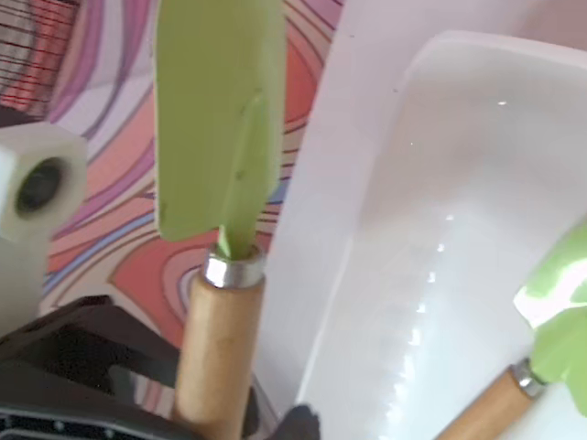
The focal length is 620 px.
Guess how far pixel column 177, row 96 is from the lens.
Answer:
Roughly 18.8cm
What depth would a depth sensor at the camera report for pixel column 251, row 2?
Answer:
Roughly 19.6cm
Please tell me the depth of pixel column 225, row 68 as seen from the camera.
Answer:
Roughly 19.6cm
